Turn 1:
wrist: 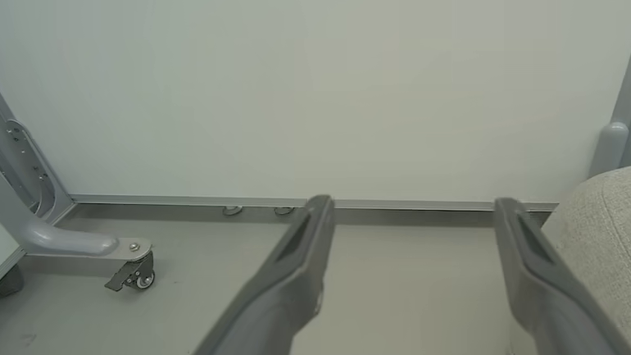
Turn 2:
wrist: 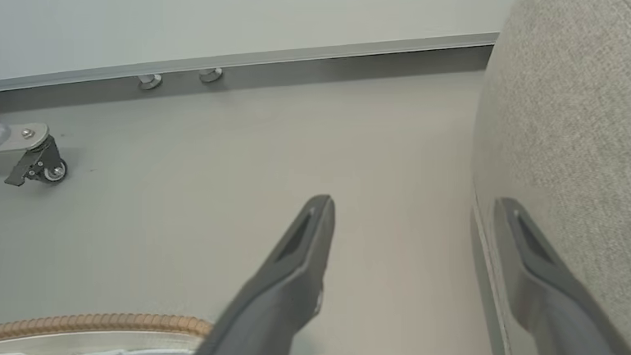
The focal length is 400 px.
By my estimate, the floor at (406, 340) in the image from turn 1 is 0.56 m from the camera.
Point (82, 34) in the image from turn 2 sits 0.62 m from the camera.
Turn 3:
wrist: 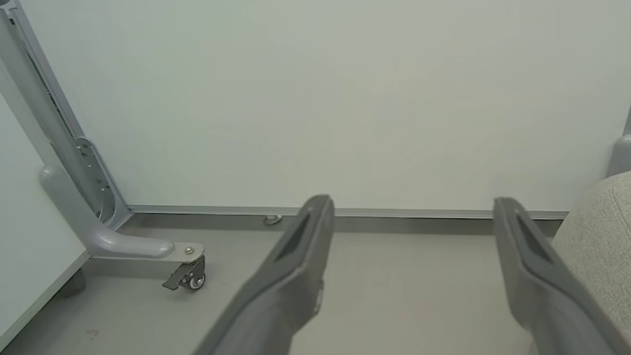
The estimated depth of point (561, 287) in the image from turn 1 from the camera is 0.07 m.
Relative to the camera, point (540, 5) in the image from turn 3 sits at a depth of 0.50 m.
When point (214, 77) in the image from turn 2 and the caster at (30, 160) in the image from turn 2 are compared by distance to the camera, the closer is the caster at (30, 160) in the image from turn 2.
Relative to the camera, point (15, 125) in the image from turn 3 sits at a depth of 0.68 m.
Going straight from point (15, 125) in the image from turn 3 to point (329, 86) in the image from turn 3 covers 0.47 m.
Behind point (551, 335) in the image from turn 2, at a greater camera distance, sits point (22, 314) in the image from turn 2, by 0.46 m.
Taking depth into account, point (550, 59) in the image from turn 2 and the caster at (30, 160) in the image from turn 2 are 0.66 m apart.
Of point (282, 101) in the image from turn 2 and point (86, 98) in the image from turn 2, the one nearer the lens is point (282, 101) in the image from turn 2.
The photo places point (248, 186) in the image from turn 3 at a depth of 0.81 m.
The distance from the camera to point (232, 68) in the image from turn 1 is 0.61 m.
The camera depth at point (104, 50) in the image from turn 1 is 0.64 m.
